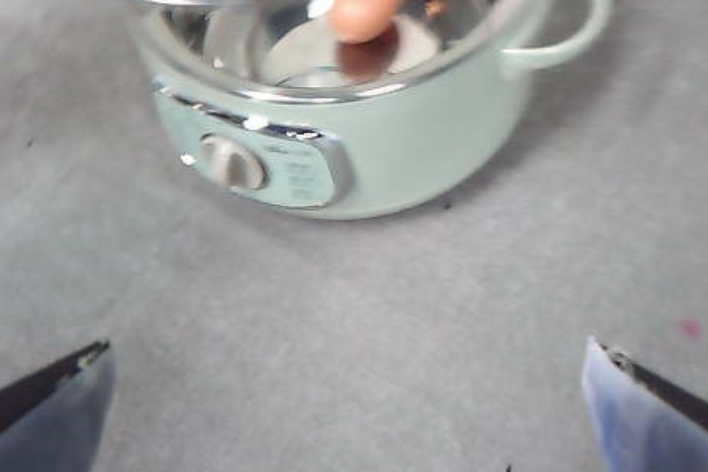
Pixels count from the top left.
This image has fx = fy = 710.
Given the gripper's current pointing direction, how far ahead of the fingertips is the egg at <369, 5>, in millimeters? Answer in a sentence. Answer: The remaining forward travel before the fingers are even with the egg at <369, 5> is 375 mm.
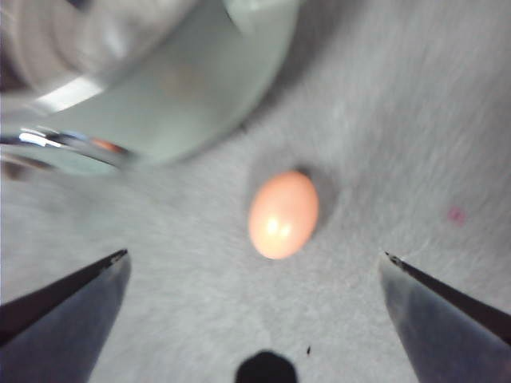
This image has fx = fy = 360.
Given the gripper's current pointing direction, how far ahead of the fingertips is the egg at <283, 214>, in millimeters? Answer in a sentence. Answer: The remaining forward travel before the fingers are even with the egg at <283, 214> is 91 mm.
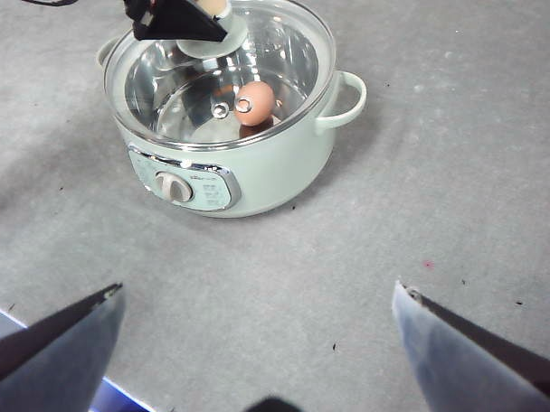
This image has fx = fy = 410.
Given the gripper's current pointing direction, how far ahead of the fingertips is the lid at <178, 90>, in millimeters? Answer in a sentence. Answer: The remaining forward travel before the fingers are even with the lid at <178, 90> is 397 mm.
